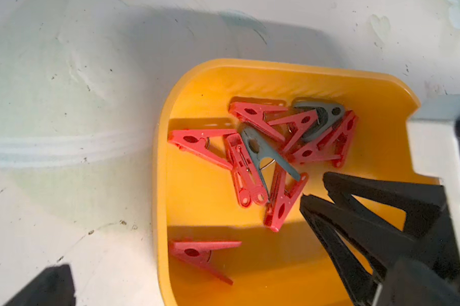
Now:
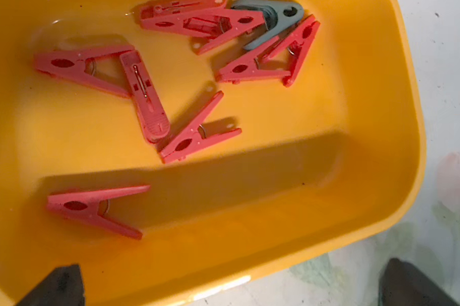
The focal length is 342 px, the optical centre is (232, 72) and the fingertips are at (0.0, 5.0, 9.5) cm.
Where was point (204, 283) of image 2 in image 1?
out of view
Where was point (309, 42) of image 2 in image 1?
[351, 133]
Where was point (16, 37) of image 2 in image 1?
[168, 119]
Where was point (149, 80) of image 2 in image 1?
[249, 158]
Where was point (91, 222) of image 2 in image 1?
[201, 267]
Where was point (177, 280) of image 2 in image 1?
out of view
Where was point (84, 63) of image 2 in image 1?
[204, 141]
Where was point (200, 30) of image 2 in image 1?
[275, 119]
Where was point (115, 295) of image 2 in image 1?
out of view
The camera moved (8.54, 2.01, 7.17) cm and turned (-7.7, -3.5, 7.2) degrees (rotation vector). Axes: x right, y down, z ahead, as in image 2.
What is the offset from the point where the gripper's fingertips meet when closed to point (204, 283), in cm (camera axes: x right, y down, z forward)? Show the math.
Same point in image 1: out of view, so can't triangulate
Estimated depth ≈ 16.4 cm
Right of the camera ≈ -1.3 cm
Down from the camera ≈ 9.5 cm
Offset = (right, down, depth) - fingertips = (-1.3, 9.5, 16.4) - (0.0, 5.0, 9.5) = (-1.3, 4.5, 6.9) cm
Between the fingers? no
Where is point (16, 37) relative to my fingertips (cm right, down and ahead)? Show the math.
Same point in image 1: (168, 119)
Lens distortion: small
Without the rotation = (168, 119) rotated by (7.7, 3.5, -7.2) degrees = (193, 79)
Parallax in x = 193 - 16 = 177 px
Pixels from centre = 193 - 232 = -39 px
Depth = (focal length × move right - pixels from centre × move ahead) / parallax = (342 × 8.54 - (-39) × 7.17) / 177 = (2920.68 - (-279.63)) / 177 = 3200.31 / 177 = 18.1 cm
Right of the camera ≈ -11.5 cm
Down from the camera ≈ -1.7 cm
Offset = (right, down, depth) - fingertips = (-11.5, -1.7, 18.1) - (0.0, 5.0, 9.5) = (-11.5, -6.7, 8.6) cm
Between the fingers? no
